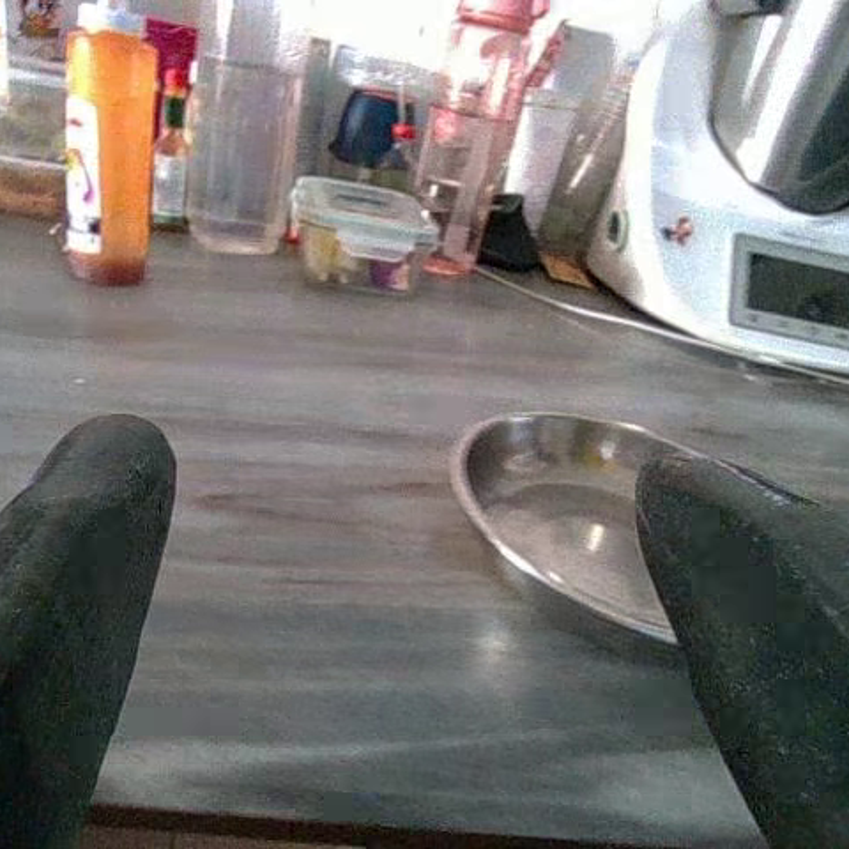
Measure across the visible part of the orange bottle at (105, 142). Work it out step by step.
Real size ≈ 5.1 cm
Edges: (65, 141), (152, 144)
Size in pixels = √((152 − 65)² + (144 − 141)²) = 87 px
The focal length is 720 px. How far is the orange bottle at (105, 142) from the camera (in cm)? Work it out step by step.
Depth = focal length × real size ÷ size in pixels = 720 × 5.1 ÷ 87 = 42.2 cm
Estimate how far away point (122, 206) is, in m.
0.45
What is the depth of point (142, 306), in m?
0.45
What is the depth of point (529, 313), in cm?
59.5
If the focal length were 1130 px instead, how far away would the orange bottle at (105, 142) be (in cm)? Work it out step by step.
Depth = focal length × real size ÷ size in pixels = 1130 × 5.1 ÷ 87 = 66.2 cm
